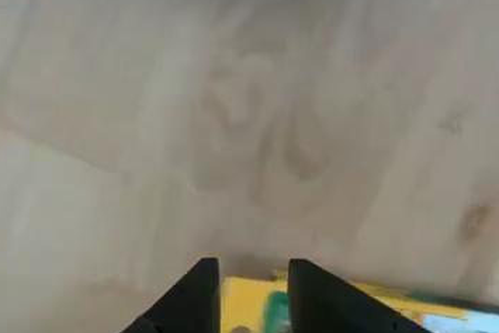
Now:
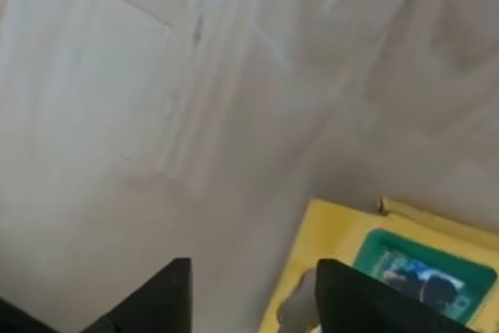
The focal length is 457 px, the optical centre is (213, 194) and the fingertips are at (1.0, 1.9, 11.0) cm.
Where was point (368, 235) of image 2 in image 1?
[268, 296]
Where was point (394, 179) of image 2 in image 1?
[278, 254]
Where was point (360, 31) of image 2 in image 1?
[238, 160]
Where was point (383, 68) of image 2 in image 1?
[257, 181]
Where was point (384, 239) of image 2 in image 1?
[278, 297]
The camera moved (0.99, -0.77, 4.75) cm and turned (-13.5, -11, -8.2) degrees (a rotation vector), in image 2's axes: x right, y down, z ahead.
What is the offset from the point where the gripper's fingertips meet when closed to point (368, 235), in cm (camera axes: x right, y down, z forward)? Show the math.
Match in image 1: (268, 296)
Lens distortion: small
Corrected for the turn = (268, 296) rotated by (13.5, 11, 8.2) degrees = (350, 202)
Disparity in y = 202 − 235 = -33 px
Pixels from centre = 202 − 194 = 8 px
Depth = (focal length × move down − pixels from centre × move ahead) ÷ disparity = (457 × (-0.77) − 8 × 4.75) ÷ (-33) = (-351.89 − 38) ÷ (-33) = -389.89 ÷ (-33) = 11.8 cm
Right of the camera = (x − centre x) × depth ÷ focal length = (368 − 213) × 11.8 ÷ 457 = 4.0 cm
Down from the camera = (y − centre y) × depth ÷ focal length = (235 − 194) × 11.8 ÷ 457 = 1.1 cm
From the fingertips = (right, down, depth) − fingertips = (4.0, 1.1, 11.8) − (1.0, 1.9, 11.0) = (3.0, -0.8, 0.8) cm
Is that point where the fingertips would close? maybe
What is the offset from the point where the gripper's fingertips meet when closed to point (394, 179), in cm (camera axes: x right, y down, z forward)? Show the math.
Match in image 1: (278, 254)
Lens distortion: small
Corrected for the turn = (278, 254) rotated by (13.5, 11, 8.2) degrees = (369, 162)
Disparity in x = 369 − 394 = -25 px
Pixels from centre = 369 − 213 = 156 px
Depth = (focal length × move right − pixels from centre × move ahead) ÷ disparity = (457 × 0.99 − 156 × 4.75) ÷ (-25) = (452.43 − 741) ÷ (-25) = -288.57 ÷ (-25) = 11.5 cm
Right of the camera = (x − centre x) × depth ÷ focal length = (394 − 213) × 11.5 ÷ 457 = 4.6 cm
Down from the camera = (y − centre y) × depth ÷ focal length = (179 − 194) × 11.5 ÷ 457 = -0.4 cm
From the fingertips = (right, down, depth) − fingertips = (4.6, -0.4, 11.5) − (1.0, 1.9, 11.0) = (3.6, -2.3, 0.5) cm
Is that point where the fingertips would close? no
